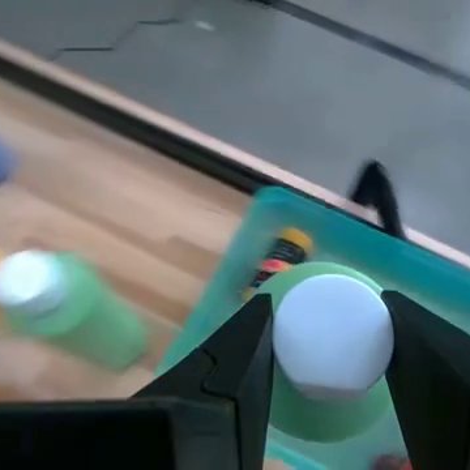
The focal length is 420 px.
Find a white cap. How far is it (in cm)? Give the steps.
Position in the image: (330, 325)
Opposite edges: (333, 274), (333, 398)
Apparent span = 398 − 274 = 124 px
True span ≈ 2.7 cm
Depth = focal length × true span ÷ apparent span = 420 × 2.7 ÷ 124 = 9.1 cm
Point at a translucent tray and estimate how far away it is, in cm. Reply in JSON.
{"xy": [458, 294], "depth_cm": 37.9}
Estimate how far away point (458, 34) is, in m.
1.840
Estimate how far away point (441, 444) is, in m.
0.069
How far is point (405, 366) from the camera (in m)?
0.083
